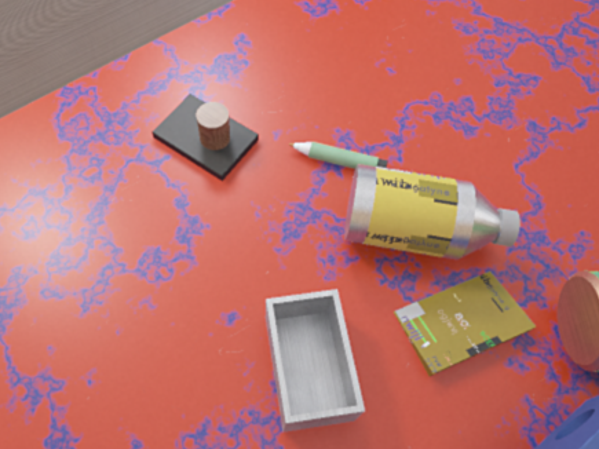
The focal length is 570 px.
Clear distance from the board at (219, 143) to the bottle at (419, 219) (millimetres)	103 millimeters
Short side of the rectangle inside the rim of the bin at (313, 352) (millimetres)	47 millimeters
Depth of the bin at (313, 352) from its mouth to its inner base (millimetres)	41 millimeters
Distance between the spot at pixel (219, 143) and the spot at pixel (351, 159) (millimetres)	125 millimeters
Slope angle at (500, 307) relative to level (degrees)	12°
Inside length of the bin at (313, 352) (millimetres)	81 millimeters
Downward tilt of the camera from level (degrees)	63°
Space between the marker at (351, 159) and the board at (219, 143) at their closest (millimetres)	31 millimeters
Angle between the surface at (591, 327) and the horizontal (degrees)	90°
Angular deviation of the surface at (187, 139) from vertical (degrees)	90°
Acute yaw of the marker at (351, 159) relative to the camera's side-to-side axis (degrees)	15°
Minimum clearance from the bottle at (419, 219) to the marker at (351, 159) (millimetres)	22 millimeters
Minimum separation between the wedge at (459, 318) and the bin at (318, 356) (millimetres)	51 millimeters
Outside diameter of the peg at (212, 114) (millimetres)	30 millimeters
